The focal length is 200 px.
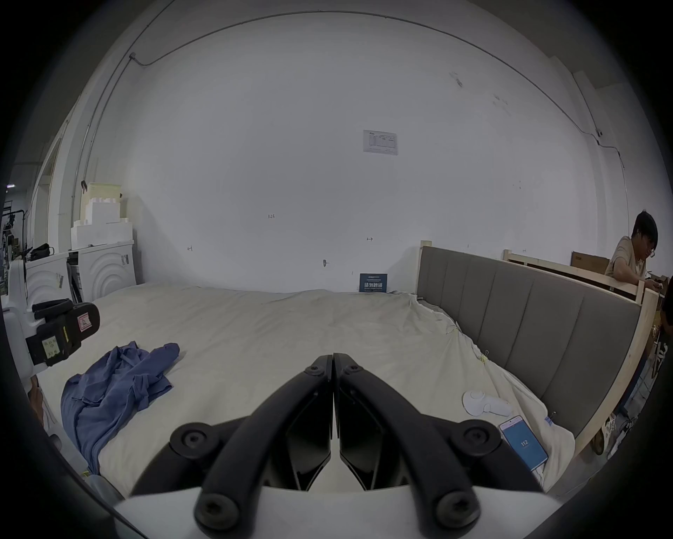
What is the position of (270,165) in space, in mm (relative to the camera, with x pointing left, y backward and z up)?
(416, -1096, 655)

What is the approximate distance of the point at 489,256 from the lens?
1.246 meters

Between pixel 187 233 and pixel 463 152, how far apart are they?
207.7 cm

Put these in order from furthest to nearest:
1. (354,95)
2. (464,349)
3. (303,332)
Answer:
(354,95), (303,332), (464,349)

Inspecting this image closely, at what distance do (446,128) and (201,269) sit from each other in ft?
6.642

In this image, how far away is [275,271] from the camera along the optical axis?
3.998ft

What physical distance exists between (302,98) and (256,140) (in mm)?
429

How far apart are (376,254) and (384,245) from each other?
0.246 ft

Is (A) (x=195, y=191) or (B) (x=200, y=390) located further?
(A) (x=195, y=191)

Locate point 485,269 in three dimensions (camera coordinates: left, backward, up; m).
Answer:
(-0.496, -0.547, 0.001)

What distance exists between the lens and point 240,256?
1.193m

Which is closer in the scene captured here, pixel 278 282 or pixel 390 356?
pixel 390 356

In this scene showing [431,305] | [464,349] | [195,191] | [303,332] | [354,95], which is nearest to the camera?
[464,349]

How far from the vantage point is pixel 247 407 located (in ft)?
1.123

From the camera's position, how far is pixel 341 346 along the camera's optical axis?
611 millimetres

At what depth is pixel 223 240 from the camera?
3.845 feet

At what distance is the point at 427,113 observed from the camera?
1031mm

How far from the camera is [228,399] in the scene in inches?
13.77

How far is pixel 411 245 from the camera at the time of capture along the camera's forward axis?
3.990 ft

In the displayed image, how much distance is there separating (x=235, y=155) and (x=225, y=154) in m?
0.080

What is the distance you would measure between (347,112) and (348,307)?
1.209m

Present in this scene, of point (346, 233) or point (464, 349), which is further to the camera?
point (346, 233)

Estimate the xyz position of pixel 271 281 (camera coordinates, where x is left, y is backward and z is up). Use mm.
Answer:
(415, -1228, -73)
